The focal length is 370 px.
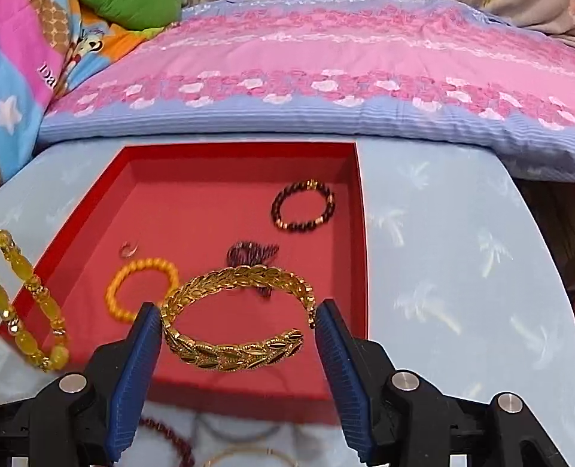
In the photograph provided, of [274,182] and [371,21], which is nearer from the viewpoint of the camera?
[274,182]

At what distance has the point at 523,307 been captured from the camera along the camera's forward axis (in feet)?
0.80

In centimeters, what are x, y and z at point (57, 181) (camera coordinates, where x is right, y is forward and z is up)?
(-29.8, 41.3, 6.7)

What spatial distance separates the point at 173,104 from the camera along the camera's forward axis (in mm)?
464

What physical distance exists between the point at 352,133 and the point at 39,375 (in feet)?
1.33

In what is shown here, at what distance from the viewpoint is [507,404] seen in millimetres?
69

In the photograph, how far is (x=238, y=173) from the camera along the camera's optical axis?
36.5 centimetres

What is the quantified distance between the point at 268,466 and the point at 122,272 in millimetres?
193

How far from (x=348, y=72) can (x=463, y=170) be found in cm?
24.1

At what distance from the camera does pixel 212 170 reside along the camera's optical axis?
366 mm

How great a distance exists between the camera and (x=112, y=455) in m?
0.06

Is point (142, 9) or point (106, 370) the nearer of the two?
point (106, 370)

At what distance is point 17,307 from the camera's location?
0.690 feet

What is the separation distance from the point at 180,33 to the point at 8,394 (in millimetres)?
844

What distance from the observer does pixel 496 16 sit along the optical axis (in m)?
0.85

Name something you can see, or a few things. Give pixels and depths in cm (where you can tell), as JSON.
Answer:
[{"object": "yellow bead bracelet", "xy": [23, 302]}, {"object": "gold leaf bangle", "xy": [238, 314]}, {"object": "red tray", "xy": [347, 236], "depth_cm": 31.1}]

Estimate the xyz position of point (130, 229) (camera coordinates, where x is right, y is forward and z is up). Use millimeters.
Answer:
(-148, 330, 3)

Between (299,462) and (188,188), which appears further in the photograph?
(188,188)
